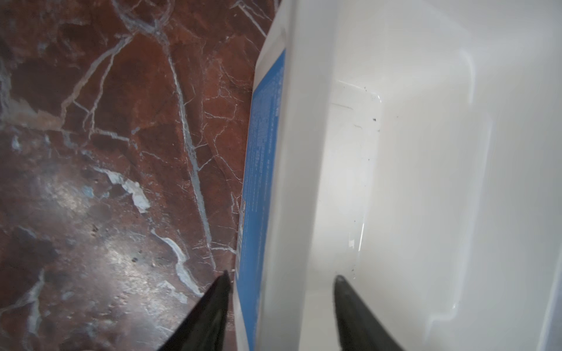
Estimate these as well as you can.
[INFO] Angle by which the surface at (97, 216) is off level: 0°
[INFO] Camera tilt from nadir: 23°
